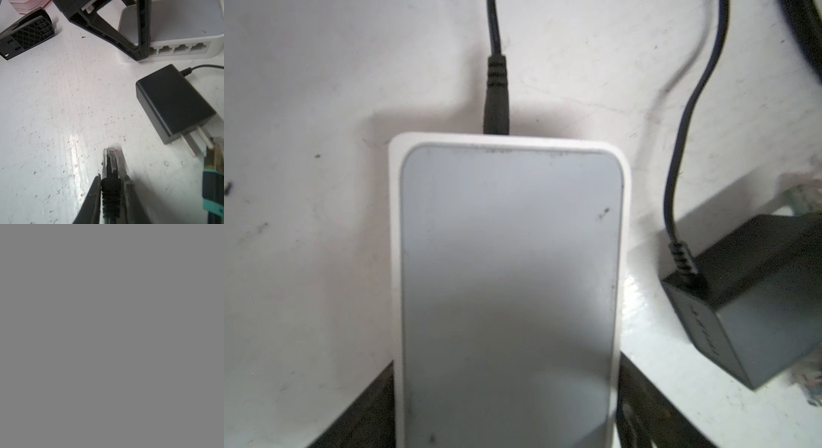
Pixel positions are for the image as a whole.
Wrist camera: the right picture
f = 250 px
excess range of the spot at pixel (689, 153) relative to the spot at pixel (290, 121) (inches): 0.9
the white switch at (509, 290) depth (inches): 2.9
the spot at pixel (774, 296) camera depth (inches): 3.5
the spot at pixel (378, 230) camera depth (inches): 3.4
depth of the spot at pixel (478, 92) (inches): 3.4
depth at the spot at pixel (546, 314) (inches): 3.0
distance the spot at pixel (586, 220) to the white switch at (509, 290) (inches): 1.2
